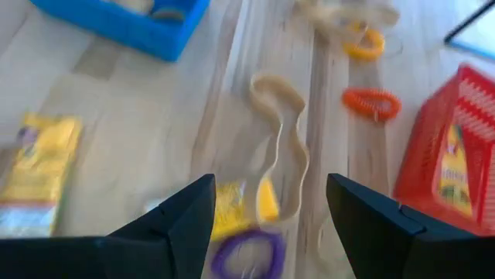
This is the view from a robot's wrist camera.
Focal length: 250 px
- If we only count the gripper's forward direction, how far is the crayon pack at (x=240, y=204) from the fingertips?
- Around 6 centimetres
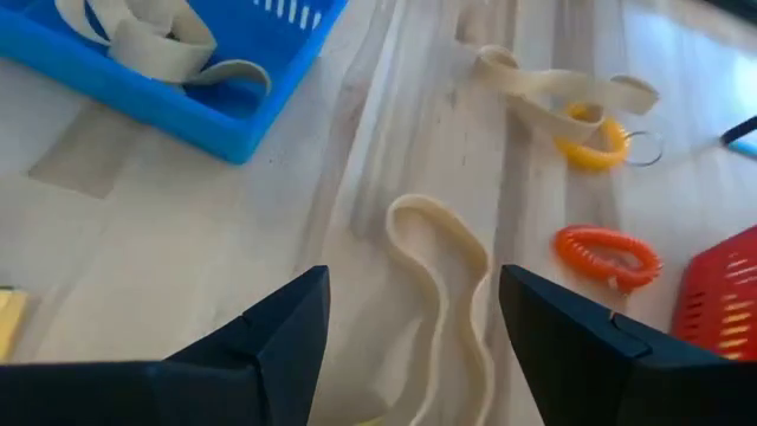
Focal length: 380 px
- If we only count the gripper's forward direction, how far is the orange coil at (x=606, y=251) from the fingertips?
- Around 10 centimetres
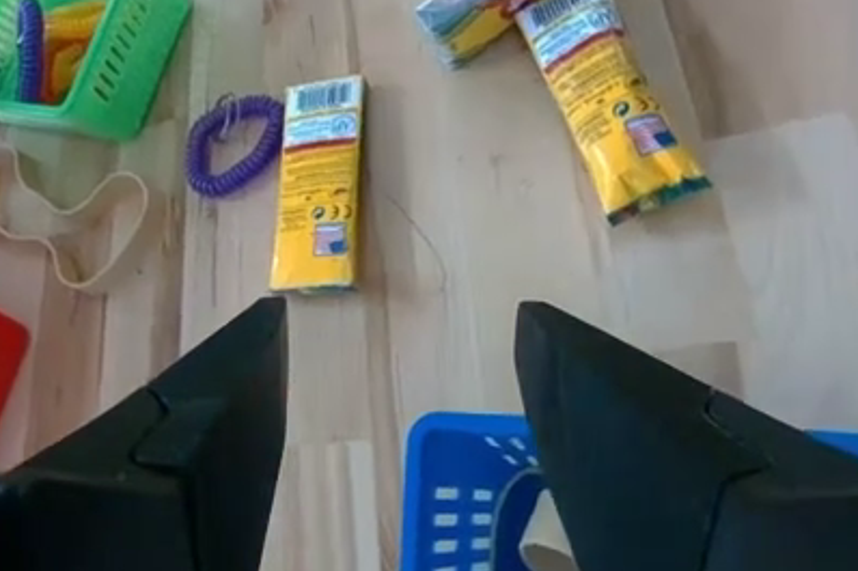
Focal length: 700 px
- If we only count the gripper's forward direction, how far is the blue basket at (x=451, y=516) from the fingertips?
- Around 6 centimetres
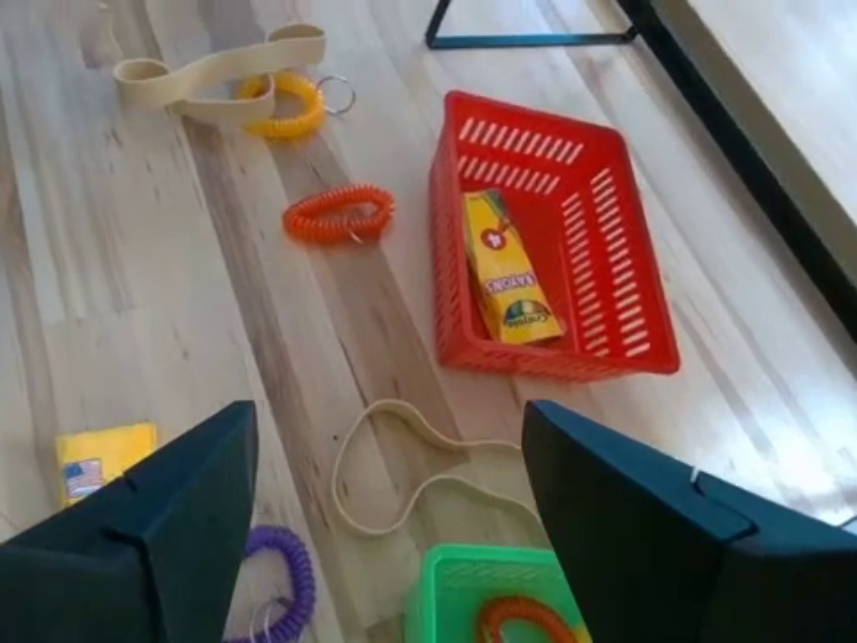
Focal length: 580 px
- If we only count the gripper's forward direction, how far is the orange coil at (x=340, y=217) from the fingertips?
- Around 23 centimetres
